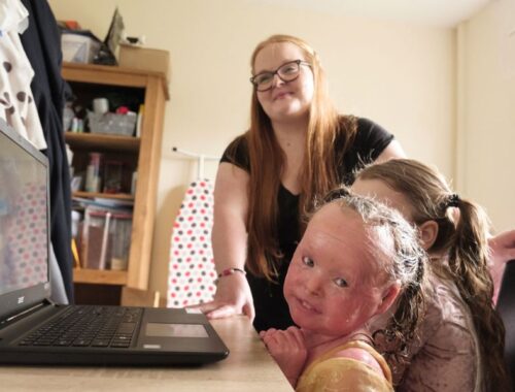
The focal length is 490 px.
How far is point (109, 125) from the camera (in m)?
2.381
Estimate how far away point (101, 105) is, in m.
2.396
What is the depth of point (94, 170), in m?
2.471
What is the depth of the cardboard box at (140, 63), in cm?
241.8
